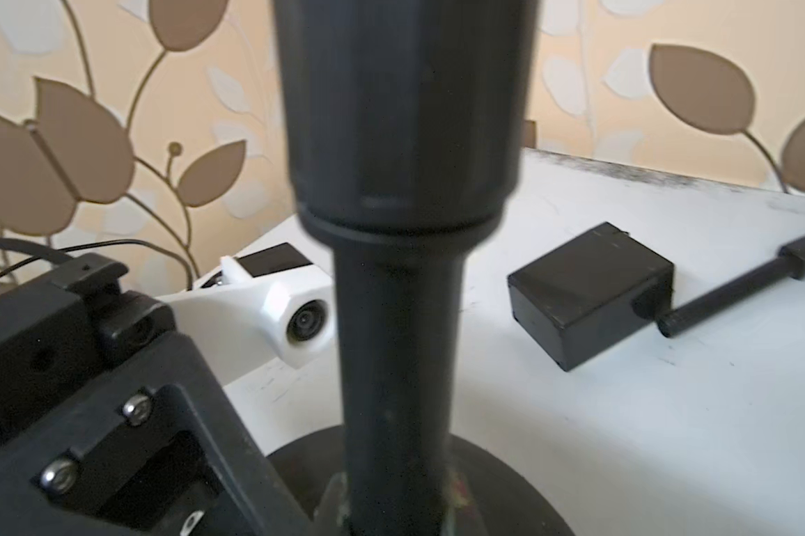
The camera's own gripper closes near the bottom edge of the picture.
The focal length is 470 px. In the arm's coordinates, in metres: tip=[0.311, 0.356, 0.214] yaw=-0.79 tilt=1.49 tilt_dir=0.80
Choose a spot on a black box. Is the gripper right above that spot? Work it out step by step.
Black box: at (595, 288)
Where the gripper would land: below the image
Offset right in the image: about 0.114 m
Offset up in the image: about 0.221 m
Image right, in the arm's axes = (cos(yaw), sin(yaw)) = (cos(-0.79), sin(-0.79)) = (0.704, -0.710)
Image up, in the arm's axes = (-sin(yaw), cos(yaw)) = (0.710, 0.704)
Move = offset right * image right + offset up * image up = 0.114 * (0.704, -0.710) + 0.221 * (0.710, 0.704) = (0.237, 0.075) m
Target = tip + move = (0.311, 0.356) + (0.237, 0.075) = (0.548, 0.431) m
Length of the move = sqrt(0.237^2 + 0.075^2) = 0.249 m
Lined up (within 0.02 m)? 0.249 >= 0.02, so no
